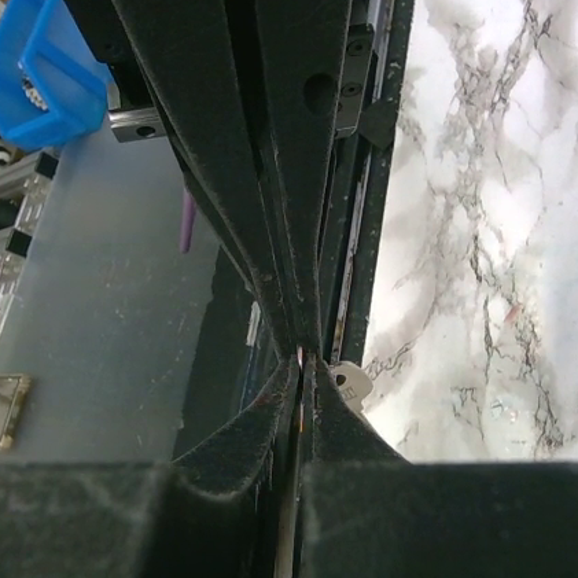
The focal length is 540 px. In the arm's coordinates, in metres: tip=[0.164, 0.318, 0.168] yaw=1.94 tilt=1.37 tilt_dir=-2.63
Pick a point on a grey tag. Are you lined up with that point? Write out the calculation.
Grey tag: at (350, 378)
Where the gripper would land, going straight down: (493, 453)
Offset right in the picture ≈ -0.007 m
Offset up in the picture ≈ 0.008 m
Picture right, in the arm's axes = (cos(yaw), sin(yaw)) = (cos(1.94), sin(1.94)) = (-0.361, 0.933)
Picture up, in the arm's axes = (-sin(yaw), cos(yaw)) = (-0.933, -0.361)
Move = offset right * picture right + offset up * picture up = -0.007 * (-0.361, 0.933) + 0.008 * (-0.933, -0.361) = (-0.005, -0.009) m
Target = tip + move = (0.164, 0.318) + (-0.005, -0.009) = (0.159, 0.309) m
Length of the move = sqrt((-0.005)^2 + (-0.009)^2) = 0.010 m
Lined up (within 0.02 m)? 0.010 < 0.02, so yes
